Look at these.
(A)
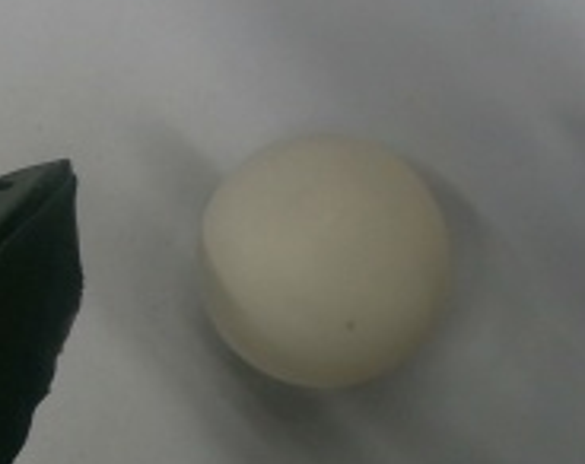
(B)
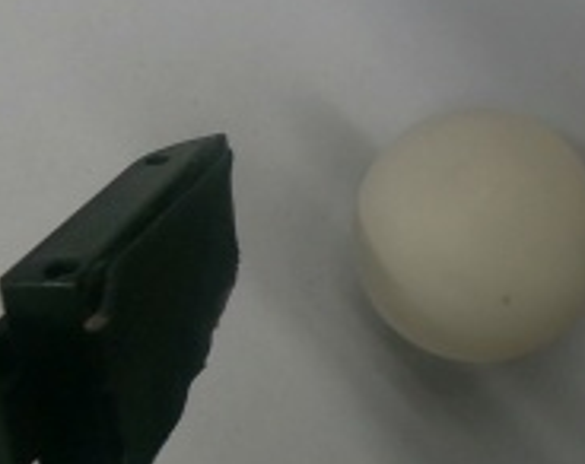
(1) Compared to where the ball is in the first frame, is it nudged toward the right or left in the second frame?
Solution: right
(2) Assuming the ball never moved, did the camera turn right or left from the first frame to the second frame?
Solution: left
